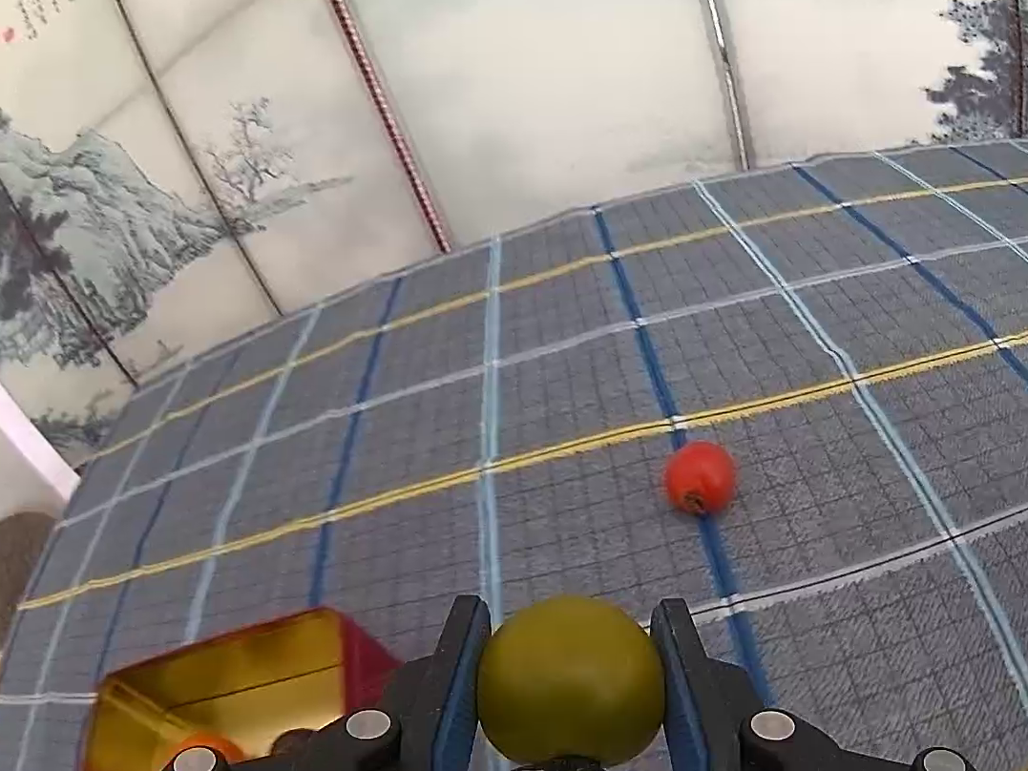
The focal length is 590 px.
in the frame, does the red fruit seen at (699, 477) sit left or right of the open tin seen at (221, 673)?
1. right
2. left
Answer: 1
State whether the plaid cloth seen at (851, 482) lies to the right or left of the green fruit seen at (570, 695) as seen in the image.
1. left
2. right
Answer: 2
Quick check: is the red fruit seen at (699, 477) less than 70 mm wide?
1. Yes
2. No
Answer: 1
Along the camera's depth axis, is the red fruit seen at (699, 477) farther or closer than the green fruit seen at (570, 695)?
1. farther
2. closer
Answer: 1
Which direction in the image, down or up, should the plaid cloth seen at (851, 482) be moved toward the open tin seen at (221, 673)?
1. up
2. down
Answer: 2
In this photo, would you say the open tin seen at (221, 673) is down or up from the red fruit seen at (699, 477)?
1. up
2. down
Answer: 2
